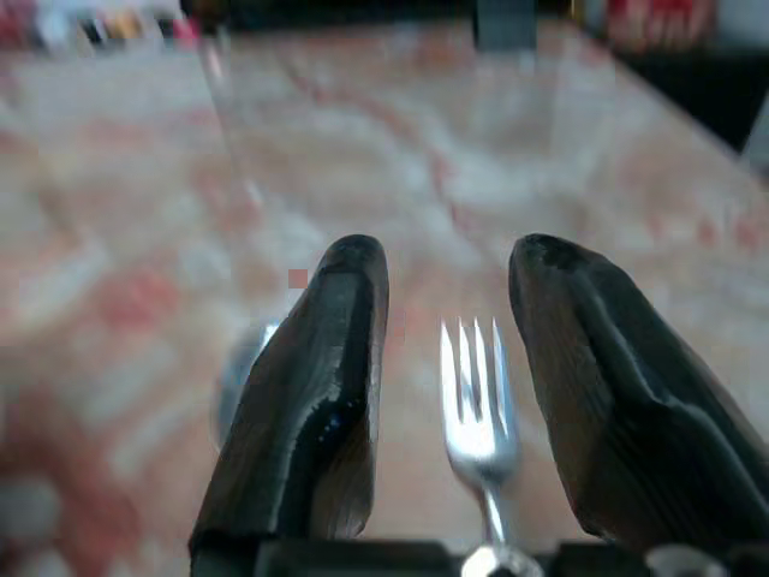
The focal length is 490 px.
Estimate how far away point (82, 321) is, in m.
0.226
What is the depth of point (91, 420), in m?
0.180
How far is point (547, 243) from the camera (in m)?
0.091
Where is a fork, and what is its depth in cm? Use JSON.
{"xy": [476, 399], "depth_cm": 17.1}
